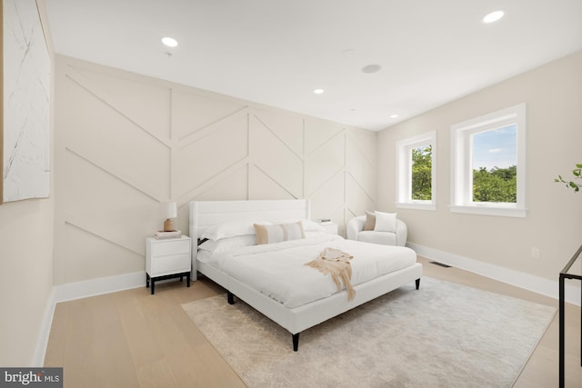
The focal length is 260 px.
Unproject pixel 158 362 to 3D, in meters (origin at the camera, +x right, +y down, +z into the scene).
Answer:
(-0.98, 1.24, 1.96)

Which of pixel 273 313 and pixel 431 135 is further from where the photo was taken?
pixel 431 135

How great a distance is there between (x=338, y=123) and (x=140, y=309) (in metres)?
4.76

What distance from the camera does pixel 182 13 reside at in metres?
2.38

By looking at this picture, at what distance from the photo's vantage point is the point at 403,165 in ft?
18.9

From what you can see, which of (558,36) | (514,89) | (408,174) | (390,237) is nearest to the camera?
(558,36)

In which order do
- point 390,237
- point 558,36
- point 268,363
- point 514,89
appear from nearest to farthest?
point 268,363 → point 558,36 → point 514,89 → point 390,237

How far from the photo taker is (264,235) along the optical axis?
11.6 feet

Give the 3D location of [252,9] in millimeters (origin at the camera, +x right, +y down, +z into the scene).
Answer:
(-340, -1626, 2332)

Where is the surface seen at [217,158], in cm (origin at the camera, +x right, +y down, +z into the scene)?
(-113, -55, 410)

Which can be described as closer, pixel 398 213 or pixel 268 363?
pixel 268 363

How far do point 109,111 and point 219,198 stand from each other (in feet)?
5.87

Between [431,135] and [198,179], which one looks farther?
[431,135]

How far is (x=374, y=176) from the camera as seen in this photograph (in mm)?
6293

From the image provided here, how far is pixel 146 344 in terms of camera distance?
2.17 meters

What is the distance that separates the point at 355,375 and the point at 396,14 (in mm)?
2967

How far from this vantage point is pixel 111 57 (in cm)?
309

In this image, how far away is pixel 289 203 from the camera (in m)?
4.76

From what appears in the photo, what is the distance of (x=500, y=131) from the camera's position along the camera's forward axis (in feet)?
13.3

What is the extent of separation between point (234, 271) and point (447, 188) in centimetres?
395

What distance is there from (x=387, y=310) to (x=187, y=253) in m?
2.51

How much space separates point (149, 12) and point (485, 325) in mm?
4226

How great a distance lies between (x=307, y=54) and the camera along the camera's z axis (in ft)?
9.96
